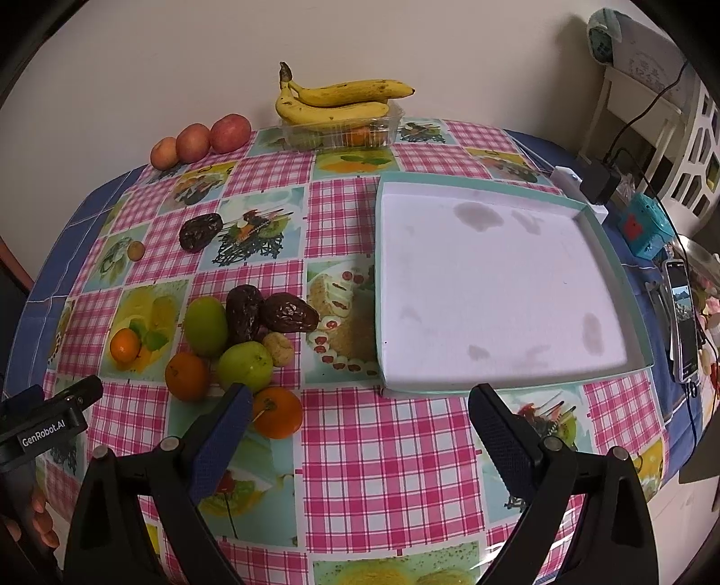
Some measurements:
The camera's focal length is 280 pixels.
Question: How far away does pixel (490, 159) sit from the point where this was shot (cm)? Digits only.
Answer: 35.6

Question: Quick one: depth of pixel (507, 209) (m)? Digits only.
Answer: 0.286

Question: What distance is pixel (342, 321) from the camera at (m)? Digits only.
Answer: 0.224

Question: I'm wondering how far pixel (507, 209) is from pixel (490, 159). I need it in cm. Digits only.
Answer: 13.8

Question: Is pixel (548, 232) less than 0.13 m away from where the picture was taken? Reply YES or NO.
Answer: NO

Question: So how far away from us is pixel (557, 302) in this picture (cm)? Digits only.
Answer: 22.1

